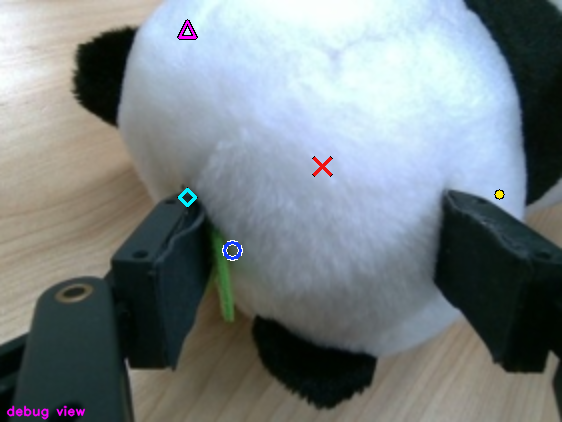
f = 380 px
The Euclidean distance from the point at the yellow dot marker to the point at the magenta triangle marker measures 99 millimeters.
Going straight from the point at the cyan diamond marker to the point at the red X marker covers 35 millimeters.
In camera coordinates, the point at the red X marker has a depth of 98 millimeters.
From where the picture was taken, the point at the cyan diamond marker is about 95 millimeters away.
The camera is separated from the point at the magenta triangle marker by 108 millimeters.
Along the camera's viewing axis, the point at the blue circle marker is 93 millimeters out.
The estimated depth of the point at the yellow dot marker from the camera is 104 millimeters.
